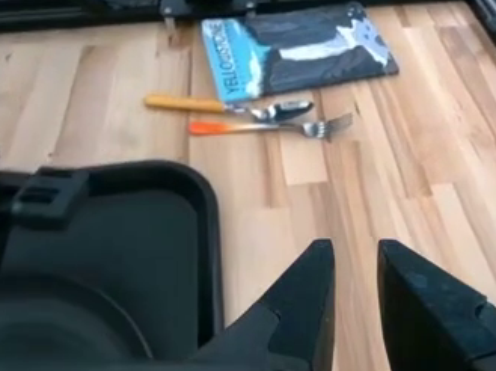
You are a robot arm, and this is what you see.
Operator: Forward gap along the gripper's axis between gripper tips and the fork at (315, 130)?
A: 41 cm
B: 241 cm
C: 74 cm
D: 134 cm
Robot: A
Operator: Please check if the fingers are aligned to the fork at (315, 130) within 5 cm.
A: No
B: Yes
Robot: A
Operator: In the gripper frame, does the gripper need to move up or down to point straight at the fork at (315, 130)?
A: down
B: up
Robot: A
